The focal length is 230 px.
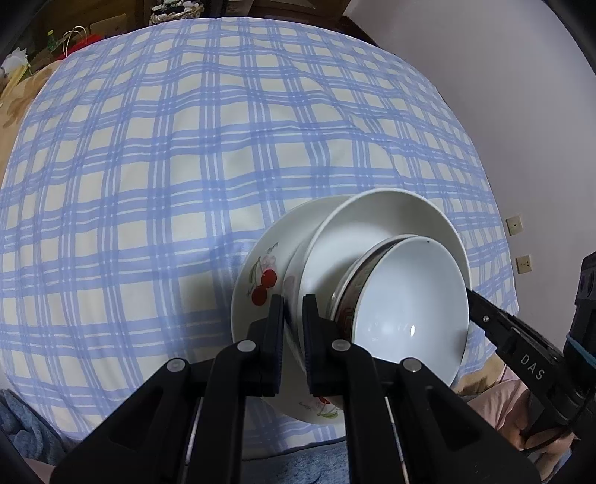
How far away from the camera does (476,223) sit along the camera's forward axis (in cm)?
28.9

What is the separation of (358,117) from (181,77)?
22.3 cm

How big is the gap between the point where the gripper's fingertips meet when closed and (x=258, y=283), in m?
0.031

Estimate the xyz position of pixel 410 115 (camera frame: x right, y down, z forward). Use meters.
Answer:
(0.182, -0.200, 0.288)

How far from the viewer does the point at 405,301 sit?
14.4cm

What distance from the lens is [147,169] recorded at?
0.541 feet

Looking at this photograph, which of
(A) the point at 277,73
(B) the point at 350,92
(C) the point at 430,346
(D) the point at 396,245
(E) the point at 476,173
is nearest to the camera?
(D) the point at 396,245

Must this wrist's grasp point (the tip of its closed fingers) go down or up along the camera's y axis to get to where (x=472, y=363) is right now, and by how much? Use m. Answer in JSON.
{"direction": "down", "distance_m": 0.146}

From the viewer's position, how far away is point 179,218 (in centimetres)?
16.7

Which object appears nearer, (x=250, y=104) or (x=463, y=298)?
(x=463, y=298)

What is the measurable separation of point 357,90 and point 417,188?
165 mm

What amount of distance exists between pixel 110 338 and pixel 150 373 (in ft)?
0.140

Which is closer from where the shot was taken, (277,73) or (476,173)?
(277,73)

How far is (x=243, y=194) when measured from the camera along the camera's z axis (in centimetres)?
18.5

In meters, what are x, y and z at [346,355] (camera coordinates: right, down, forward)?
(0.018, 0.039, 0.072)

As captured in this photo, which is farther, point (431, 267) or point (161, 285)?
point (161, 285)

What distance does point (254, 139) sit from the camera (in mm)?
199

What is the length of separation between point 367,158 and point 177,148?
7.48 inches

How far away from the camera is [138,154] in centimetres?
16.4

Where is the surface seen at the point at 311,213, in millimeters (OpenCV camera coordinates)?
(12, -21, 163)

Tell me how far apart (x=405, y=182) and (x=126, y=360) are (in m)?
0.337

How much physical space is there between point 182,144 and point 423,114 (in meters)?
0.378

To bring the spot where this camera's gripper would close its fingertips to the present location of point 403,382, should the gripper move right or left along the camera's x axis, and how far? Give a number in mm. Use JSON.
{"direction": "right", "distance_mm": 35}

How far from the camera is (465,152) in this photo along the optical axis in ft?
1.139

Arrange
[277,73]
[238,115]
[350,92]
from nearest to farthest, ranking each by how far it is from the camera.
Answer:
[238,115], [277,73], [350,92]

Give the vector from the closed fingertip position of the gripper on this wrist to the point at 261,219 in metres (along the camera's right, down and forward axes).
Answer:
(-0.027, -0.054, 0.055)

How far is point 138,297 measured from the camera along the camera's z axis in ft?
0.470
